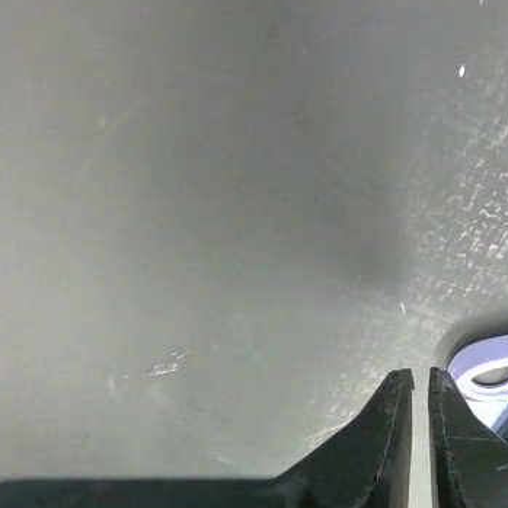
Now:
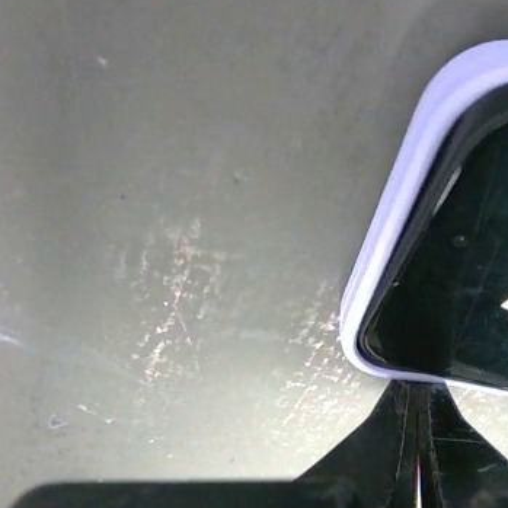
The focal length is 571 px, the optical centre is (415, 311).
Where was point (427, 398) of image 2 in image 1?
on the gripper
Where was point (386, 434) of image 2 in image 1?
on the gripper
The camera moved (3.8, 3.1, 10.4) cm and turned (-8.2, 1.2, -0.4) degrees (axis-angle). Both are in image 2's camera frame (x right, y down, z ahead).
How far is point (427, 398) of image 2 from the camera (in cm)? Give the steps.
Match in image 1: it moves with the camera, so can't triangulate
Depth ≈ 12.0 cm
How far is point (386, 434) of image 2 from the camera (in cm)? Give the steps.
Match in image 1: it moves with the camera, so can't triangulate
Depth ≈ 9.8 cm
